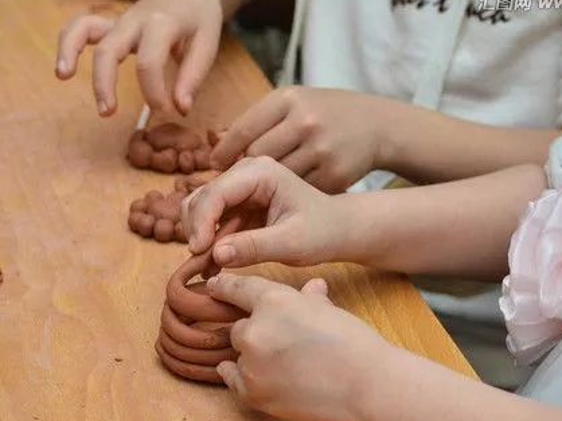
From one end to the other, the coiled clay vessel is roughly 89 millimetres.
